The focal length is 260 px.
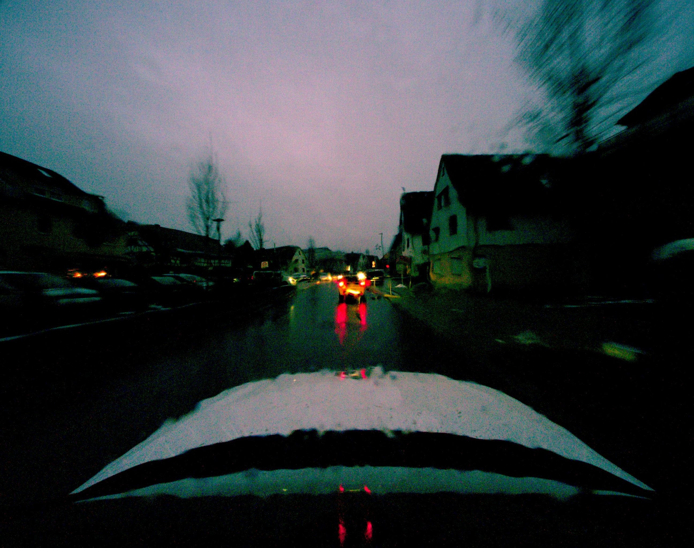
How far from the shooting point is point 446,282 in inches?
779

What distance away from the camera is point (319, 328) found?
7331 millimetres

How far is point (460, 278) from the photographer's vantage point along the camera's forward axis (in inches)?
679

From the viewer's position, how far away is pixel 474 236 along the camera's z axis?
1575 cm

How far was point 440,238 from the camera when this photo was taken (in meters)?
20.7

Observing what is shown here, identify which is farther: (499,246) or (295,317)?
(499,246)

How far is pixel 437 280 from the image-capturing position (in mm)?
21996

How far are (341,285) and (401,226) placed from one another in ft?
74.9

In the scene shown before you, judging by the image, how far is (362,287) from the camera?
588 inches

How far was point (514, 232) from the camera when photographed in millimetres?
15740

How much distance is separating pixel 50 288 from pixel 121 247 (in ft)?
86.0

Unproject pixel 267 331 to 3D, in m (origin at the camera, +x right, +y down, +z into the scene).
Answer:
(-2.33, 1.61, 7.13)

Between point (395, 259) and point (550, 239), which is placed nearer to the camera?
point (550, 239)

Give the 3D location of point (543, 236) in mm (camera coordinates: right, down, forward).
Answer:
(11650, -2137, 15794)

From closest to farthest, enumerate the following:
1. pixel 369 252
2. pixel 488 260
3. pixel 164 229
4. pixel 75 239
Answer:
1. pixel 488 260
2. pixel 75 239
3. pixel 164 229
4. pixel 369 252

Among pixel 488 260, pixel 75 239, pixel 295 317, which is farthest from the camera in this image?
pixel 75 239

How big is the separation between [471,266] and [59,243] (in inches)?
1168

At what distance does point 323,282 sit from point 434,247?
1324 inches

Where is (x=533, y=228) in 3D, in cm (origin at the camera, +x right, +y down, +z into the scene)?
(1105, -266, 1581)

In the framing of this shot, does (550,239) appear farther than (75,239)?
No

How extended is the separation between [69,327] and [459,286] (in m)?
17.8

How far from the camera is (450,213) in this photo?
18.3 m

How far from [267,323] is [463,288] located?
1304 cm
